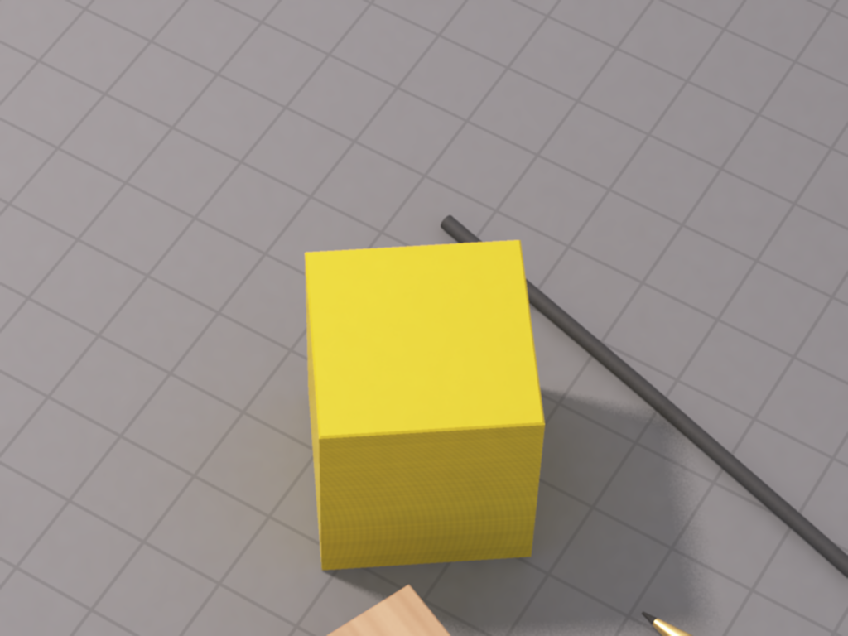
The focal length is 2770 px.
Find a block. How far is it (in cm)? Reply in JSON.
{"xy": [422, 404], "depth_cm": 68.6}
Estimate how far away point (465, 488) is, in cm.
70.5
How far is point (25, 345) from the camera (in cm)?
77.3
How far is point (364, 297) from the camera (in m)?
0.70
